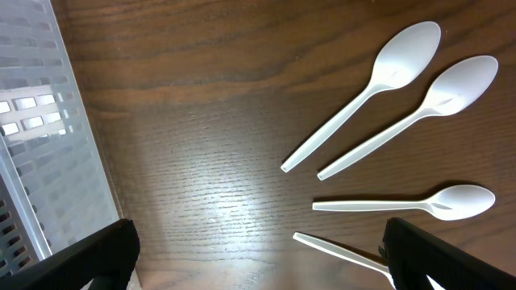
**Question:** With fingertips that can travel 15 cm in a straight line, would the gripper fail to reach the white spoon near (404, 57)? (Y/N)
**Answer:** Y

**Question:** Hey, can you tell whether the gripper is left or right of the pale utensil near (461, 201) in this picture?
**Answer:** left

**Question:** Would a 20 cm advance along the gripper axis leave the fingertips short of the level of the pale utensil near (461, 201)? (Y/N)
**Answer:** N

